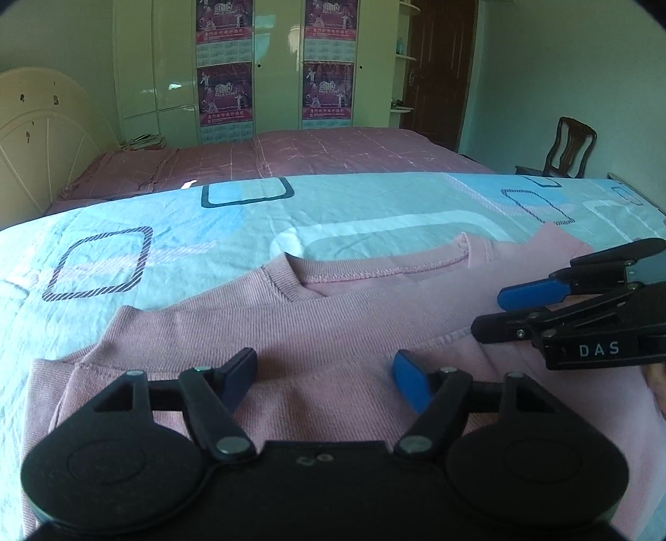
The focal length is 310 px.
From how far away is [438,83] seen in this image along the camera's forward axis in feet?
8.29

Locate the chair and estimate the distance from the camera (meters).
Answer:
(570, 146), 1.727 meters

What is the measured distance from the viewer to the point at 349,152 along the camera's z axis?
1.27 m

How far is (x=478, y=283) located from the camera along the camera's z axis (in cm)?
22.4

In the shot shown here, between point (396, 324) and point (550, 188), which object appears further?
point (550, 188)

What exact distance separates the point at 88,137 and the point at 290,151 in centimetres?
113.1

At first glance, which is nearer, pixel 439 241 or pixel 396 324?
pixel 396 324

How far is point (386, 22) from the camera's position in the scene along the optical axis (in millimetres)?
1691

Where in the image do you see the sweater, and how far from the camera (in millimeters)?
[316, 333], 179 millimeters

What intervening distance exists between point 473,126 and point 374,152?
2412mm

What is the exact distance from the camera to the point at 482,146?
2.81 metres

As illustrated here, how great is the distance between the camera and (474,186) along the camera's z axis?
40.6cm

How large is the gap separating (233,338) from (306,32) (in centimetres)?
230.9

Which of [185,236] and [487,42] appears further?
[487,42]

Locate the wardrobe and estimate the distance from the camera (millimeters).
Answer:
[275,63], 1740 millimeters

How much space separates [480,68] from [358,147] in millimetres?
2521

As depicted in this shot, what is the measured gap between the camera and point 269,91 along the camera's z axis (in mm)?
1868

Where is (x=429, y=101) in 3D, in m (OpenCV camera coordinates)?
(1.045, -1.838, 2.634)

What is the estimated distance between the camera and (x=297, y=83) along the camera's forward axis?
1880 mm

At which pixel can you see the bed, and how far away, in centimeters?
(333, 217), 30.2 centimeters

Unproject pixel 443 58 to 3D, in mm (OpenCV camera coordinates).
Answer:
(1173, -2258, 2344)
